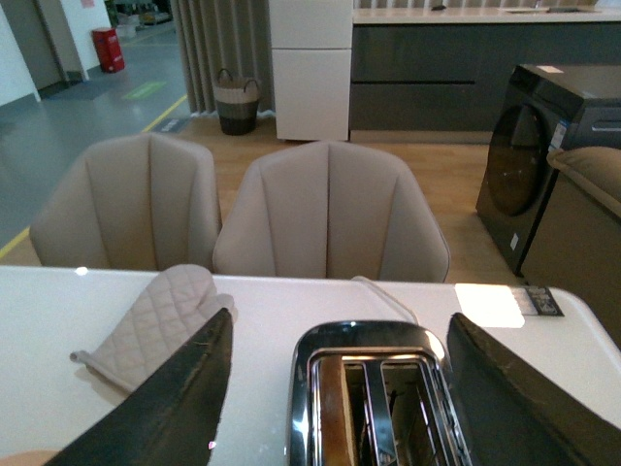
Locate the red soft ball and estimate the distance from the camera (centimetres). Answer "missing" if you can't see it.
missing
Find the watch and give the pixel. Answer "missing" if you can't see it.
missing
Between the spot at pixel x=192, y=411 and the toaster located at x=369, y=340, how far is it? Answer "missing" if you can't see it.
Measured point to point, the toaster located at x=369, y=340 and the spot at pixel x=192, y=411 are 32 cm apart.
